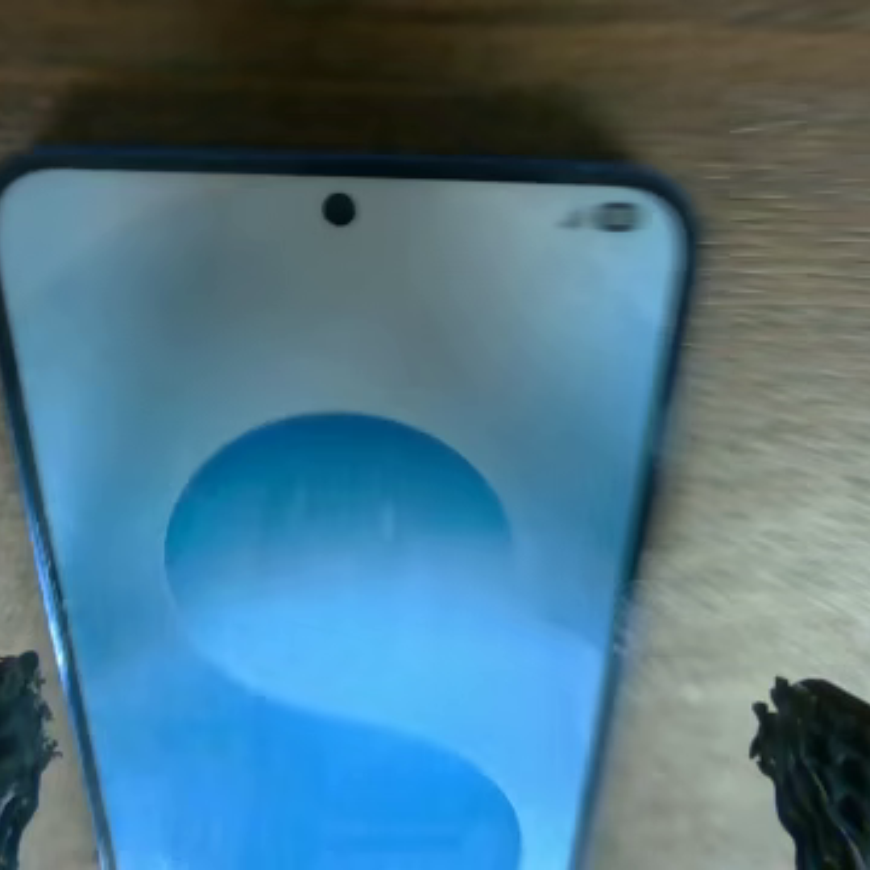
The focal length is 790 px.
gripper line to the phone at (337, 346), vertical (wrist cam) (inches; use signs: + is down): -1.7
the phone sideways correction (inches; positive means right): -0.4
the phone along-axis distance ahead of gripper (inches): 0.5
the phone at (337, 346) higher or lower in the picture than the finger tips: higher
